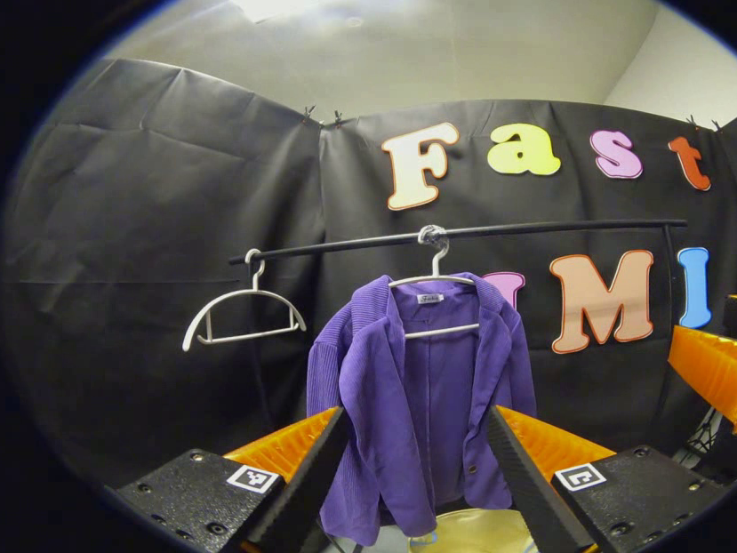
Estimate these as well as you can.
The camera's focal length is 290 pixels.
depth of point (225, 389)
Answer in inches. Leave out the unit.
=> 21.8
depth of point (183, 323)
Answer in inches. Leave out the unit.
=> 20.0
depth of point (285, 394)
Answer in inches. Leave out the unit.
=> 28.3
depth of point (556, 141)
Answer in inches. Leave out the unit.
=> 25.3
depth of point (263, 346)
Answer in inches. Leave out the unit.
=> 27.2
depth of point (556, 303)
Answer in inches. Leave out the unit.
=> 23.7
